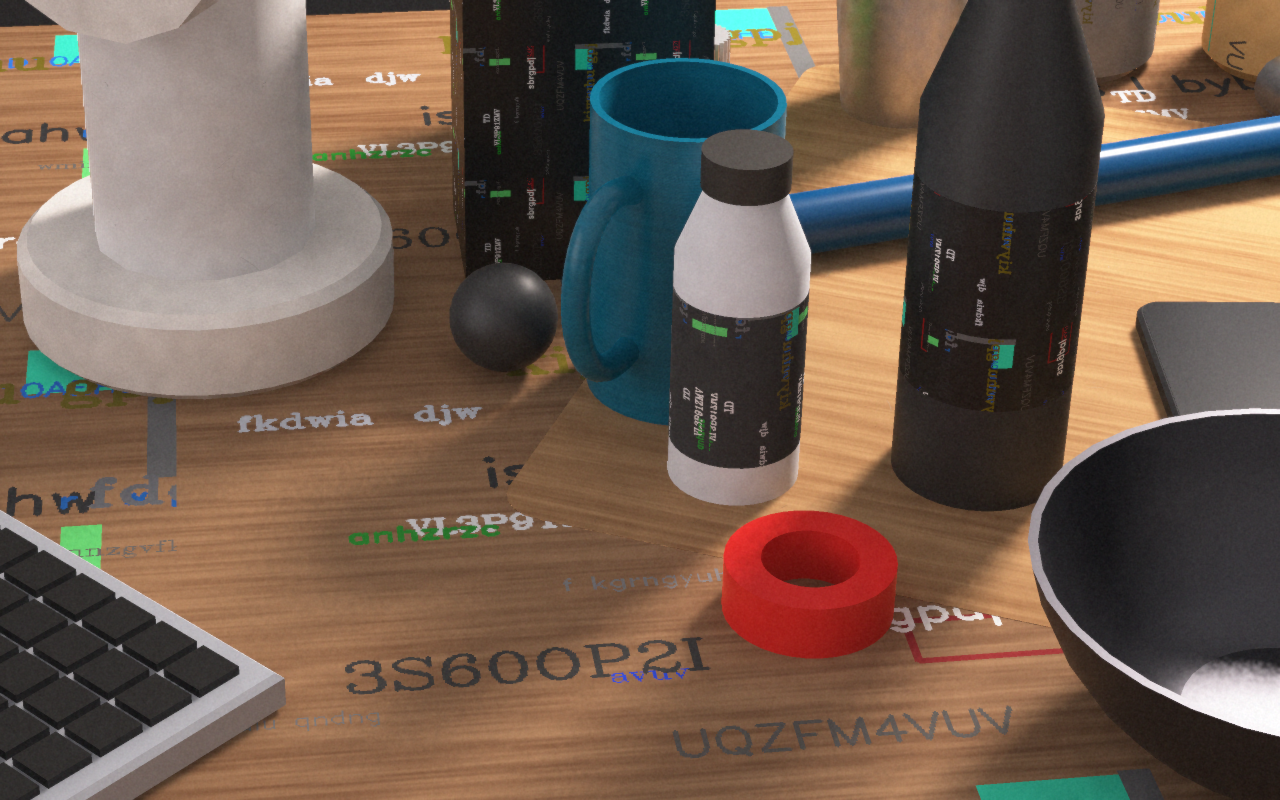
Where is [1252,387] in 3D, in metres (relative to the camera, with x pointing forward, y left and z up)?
(1.003, -0.222, 0.005)

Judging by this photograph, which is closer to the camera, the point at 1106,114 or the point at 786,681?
the point at 786,681

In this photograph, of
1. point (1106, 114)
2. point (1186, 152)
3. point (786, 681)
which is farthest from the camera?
point (1106, 114)

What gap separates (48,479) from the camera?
0.949m

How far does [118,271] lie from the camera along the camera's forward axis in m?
1.004

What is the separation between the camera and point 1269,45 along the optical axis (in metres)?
1.233

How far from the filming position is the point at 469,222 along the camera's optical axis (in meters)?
1.059

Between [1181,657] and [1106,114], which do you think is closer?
[1181,657]

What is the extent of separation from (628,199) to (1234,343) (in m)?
0.249

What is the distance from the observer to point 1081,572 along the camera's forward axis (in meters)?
0.856

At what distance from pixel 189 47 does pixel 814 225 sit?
0.264 m

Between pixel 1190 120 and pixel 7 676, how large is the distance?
61.5 centimetres

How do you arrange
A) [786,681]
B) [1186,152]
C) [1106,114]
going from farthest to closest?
[1106,114] > [1186,152] > [786,681]

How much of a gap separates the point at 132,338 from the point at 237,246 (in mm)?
51

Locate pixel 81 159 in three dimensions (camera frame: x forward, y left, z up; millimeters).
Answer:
(1159, 234, 101)

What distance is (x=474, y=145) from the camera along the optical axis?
3.419ft

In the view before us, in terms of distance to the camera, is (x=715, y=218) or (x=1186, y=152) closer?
(x=715, y=218)

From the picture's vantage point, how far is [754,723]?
0.842 meters

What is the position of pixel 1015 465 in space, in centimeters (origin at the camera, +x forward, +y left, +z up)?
(93.6, -12.7, -2.2)

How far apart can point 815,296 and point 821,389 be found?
7.0 centimetres

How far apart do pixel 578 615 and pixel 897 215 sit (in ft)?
0.915

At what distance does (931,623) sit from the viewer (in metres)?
0.888

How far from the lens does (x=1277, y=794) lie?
2.518ft
